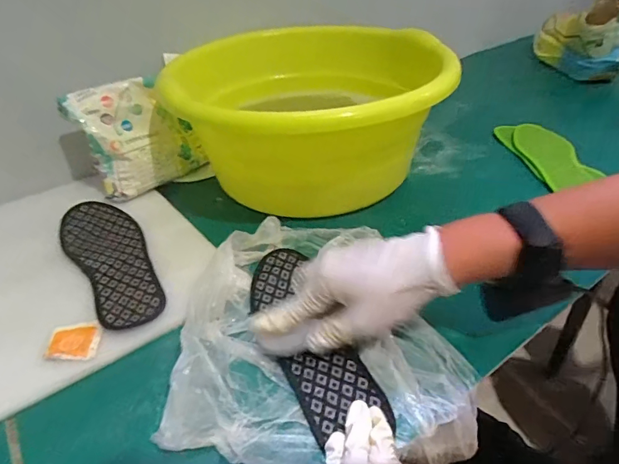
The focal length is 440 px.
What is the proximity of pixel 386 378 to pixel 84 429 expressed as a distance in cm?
25.9

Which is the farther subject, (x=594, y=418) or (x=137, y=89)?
(x=594, y=418)

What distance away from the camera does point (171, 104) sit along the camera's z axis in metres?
0.51

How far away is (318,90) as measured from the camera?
30.22 inches

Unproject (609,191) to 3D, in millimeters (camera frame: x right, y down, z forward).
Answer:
(230, -31, 336)

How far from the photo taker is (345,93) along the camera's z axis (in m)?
0.76

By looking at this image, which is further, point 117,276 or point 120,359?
point 117,276

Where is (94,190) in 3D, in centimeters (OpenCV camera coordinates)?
(-32.0, -6.2, 65.5)

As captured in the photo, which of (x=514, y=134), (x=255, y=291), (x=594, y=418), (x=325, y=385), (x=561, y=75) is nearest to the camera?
(x=325, y=385)

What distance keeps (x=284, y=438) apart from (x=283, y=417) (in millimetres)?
17

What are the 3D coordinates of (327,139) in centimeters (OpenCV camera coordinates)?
(1.9, -9.7, 46.3)

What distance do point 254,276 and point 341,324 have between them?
15.6cm

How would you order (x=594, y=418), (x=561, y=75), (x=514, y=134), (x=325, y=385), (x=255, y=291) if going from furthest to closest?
(x=594, y=418)
(x=561, y=75)
(x=514, y=134)
(x=255, y=291)
(x=325, y=385)

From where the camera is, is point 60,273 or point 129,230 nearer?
point 60,273

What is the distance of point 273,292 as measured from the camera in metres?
0.47

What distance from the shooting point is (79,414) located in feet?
1.23

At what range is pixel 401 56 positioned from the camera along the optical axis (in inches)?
26.63

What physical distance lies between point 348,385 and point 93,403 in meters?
0.22

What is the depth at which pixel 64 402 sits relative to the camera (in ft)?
1.26

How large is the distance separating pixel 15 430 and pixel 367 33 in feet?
2.17

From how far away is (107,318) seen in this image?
442 millimetres

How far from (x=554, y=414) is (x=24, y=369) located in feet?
3.92

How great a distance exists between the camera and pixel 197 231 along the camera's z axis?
1.834 feet
